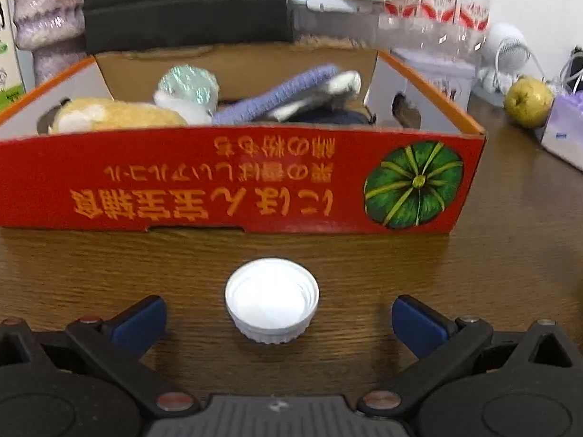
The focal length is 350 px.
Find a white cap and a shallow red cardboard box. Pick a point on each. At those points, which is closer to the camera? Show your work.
White cap: at (272, 301), depth ≈ 15.0 cm
Shallow red cardboard box: at (225, 180), depth ≈ 18.2 cm
Depths: 15.0 < 18.2
Closer: white cap
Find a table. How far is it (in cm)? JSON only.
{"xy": [44, 270], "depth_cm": 17.7}
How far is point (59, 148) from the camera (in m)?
0.164
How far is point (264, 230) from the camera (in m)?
0.206
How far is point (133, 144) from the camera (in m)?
0.166
